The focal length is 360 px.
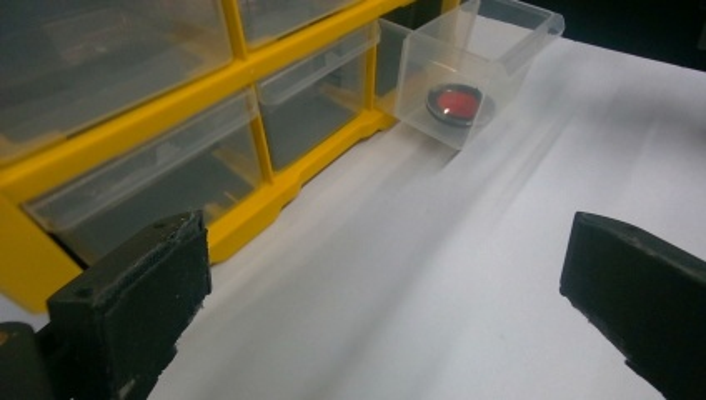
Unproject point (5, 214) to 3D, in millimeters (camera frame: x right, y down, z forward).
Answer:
(-132, 5, 137)

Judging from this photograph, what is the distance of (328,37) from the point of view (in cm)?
23.5

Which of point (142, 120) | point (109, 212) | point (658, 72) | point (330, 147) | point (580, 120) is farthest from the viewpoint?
point (658, 72)

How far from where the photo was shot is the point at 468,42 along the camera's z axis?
0.355 meters

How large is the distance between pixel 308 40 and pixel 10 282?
0.190m

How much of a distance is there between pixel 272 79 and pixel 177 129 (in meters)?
0.064

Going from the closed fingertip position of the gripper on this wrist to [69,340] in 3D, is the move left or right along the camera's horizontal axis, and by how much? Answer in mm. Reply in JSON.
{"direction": "left", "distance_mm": 52}

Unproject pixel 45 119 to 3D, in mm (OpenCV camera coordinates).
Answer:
(-123, -33, 144)

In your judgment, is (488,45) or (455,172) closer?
(455,172)

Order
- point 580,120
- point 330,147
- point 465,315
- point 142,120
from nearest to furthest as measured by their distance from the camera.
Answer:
point 142,120, point 465,315, point 330,147, point 580,120

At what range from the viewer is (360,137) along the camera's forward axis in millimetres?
327

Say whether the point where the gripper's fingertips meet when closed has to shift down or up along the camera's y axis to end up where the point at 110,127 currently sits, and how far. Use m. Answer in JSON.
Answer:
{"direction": "up", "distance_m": 0.039}

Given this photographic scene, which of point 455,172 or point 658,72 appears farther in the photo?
point 658,72

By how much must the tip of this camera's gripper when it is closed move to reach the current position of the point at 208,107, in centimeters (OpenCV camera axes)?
(-8.6, -5.6, 7.7)

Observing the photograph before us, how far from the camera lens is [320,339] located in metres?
0.221

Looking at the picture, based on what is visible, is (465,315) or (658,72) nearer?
(465,315)

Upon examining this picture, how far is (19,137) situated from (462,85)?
9.86 inches

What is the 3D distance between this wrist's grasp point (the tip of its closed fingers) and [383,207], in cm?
17.8

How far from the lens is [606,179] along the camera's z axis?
0.314 m

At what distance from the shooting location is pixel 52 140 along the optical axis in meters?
0.147

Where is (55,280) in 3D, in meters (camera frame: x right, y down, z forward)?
(-0.135, 0.036, 0.162)

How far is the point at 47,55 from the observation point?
135mm

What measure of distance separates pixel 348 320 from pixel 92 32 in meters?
0.195

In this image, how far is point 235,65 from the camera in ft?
0.640

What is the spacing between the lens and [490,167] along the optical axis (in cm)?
32.2

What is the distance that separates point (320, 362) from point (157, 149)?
14.7cm

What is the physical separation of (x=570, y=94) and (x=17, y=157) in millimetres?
469
